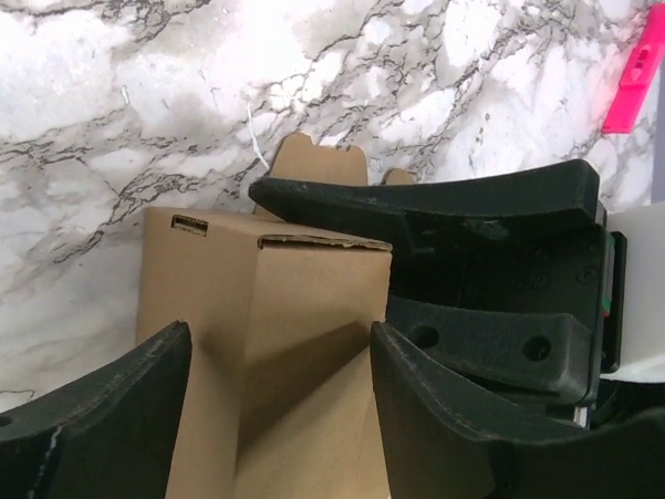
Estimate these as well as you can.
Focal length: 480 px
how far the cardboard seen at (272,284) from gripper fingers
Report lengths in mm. 26 mm
